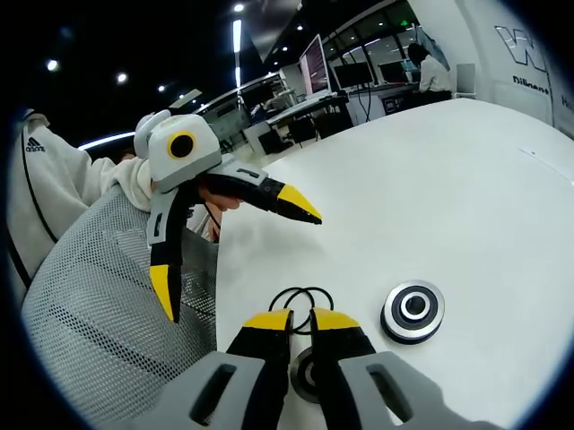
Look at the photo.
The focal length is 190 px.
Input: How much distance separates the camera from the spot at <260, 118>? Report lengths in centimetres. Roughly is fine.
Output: 292
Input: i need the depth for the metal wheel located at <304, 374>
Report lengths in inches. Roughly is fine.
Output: 3
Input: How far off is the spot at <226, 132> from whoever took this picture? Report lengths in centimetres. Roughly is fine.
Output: 374
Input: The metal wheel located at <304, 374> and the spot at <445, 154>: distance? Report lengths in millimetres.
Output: 346
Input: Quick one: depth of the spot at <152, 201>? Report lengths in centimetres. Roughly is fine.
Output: 16
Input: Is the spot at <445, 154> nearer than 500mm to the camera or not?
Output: yes
